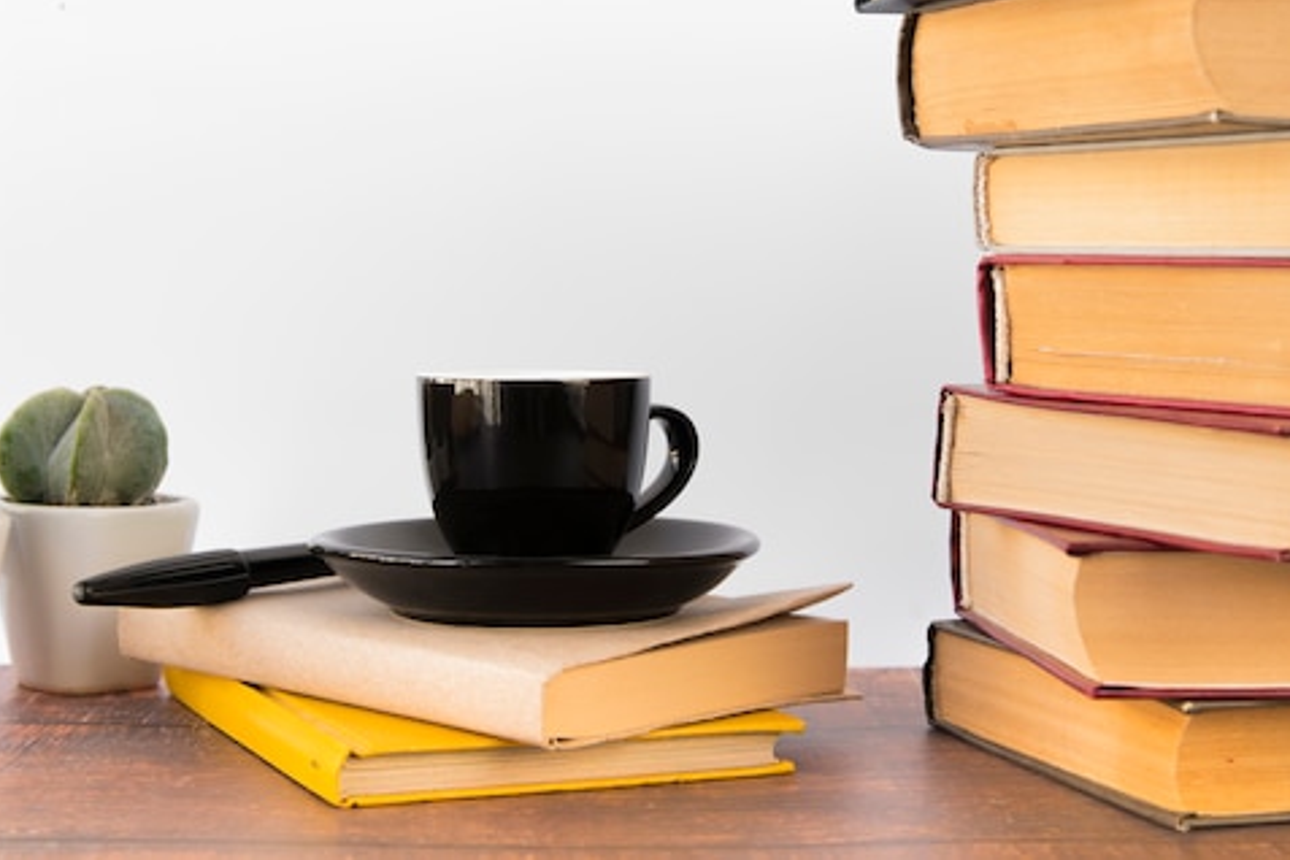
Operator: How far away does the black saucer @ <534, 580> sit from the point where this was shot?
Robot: 92.8 cm
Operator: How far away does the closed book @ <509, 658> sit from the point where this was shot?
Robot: 90.0 cm
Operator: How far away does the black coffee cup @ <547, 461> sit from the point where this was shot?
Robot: 95.6 cm
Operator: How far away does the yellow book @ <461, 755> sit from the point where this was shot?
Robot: 90.1 cm
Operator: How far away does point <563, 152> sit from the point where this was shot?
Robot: 117.8 cm
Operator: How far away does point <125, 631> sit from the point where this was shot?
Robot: 103.0 cm
